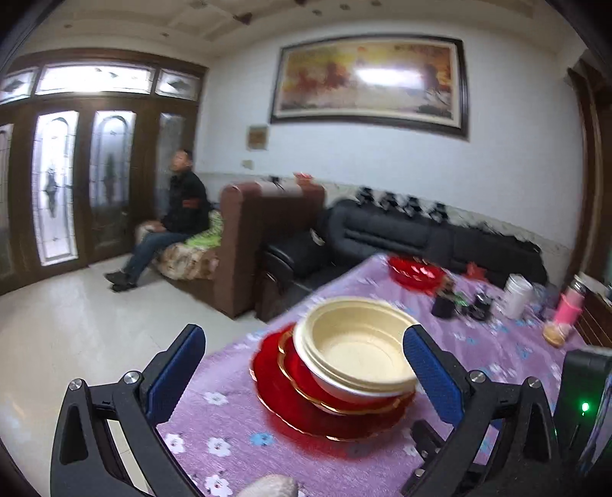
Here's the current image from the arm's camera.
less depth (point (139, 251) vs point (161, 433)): Point (161, 433).
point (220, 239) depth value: 1.41 metres.
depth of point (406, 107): 1.49 metres.
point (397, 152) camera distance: 1.64 metres.
